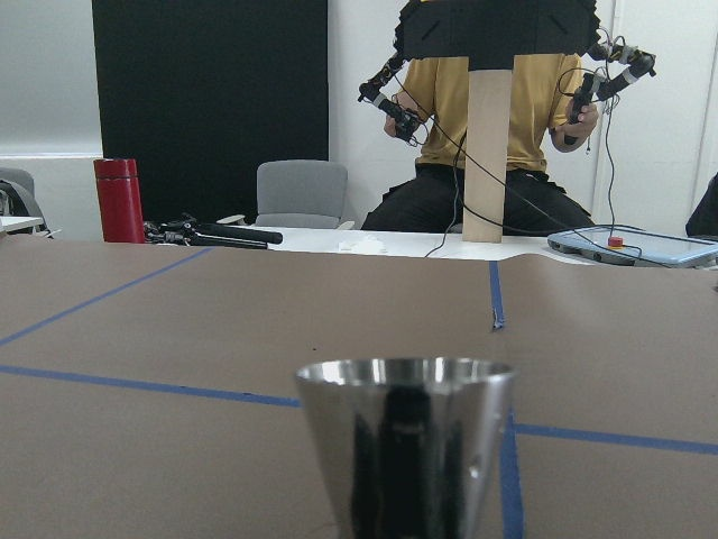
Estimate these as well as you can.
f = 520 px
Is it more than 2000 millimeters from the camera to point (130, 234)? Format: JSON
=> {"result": false}
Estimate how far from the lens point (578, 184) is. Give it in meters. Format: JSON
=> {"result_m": 2.422}
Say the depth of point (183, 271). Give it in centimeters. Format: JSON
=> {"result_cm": 64.5}
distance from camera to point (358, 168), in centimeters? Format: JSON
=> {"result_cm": 257.5}
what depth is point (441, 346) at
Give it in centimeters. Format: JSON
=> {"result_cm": 42.2}
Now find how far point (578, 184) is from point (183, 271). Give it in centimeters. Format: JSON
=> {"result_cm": 220.1}
